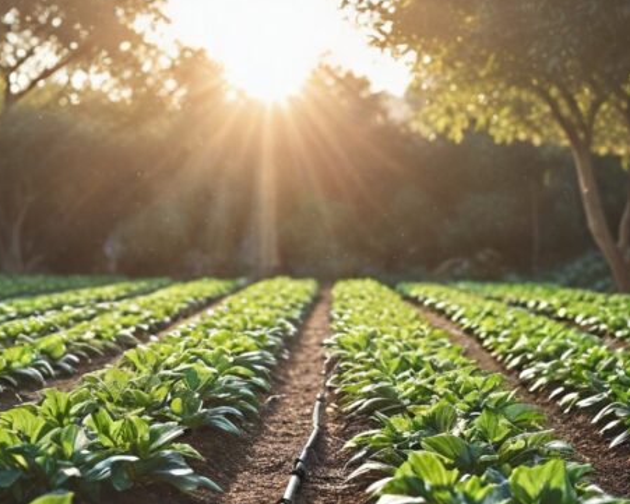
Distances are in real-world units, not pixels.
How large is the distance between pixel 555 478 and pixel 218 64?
45.0 metres

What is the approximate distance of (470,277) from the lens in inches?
1400

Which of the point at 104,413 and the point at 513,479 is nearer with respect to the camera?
the point at 513,479

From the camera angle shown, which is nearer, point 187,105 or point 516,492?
point 516,492

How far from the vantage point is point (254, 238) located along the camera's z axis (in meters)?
40.2

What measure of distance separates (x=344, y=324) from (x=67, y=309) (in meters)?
5.90

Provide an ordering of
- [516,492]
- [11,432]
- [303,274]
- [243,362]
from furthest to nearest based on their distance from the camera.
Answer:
1. [303,274]
2. [243,362]
3. [11,432]
4. [516,492]

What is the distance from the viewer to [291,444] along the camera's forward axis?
21.6 feet

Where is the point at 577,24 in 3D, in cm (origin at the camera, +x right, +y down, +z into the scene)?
(381, -327, 1329)

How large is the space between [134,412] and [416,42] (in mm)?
13296

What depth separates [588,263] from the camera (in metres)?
33.2

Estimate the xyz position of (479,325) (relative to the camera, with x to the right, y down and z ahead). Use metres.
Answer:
(2.47, 1.11, 13.35)

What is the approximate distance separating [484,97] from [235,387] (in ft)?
45.7

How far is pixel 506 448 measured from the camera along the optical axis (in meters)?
4.86

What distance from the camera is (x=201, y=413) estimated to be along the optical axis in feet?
20.5

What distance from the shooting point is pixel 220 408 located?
257 inches

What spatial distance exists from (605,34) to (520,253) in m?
26.2

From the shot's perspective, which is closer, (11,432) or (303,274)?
(11,432)

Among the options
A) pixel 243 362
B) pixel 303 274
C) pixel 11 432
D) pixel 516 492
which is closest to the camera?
pixel 516 492

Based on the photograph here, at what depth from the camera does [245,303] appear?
56.2ft

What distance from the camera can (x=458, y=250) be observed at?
39491mm

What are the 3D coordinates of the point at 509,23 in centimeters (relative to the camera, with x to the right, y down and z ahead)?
(308, -360, 1458)

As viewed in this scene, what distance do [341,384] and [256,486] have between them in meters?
3.08
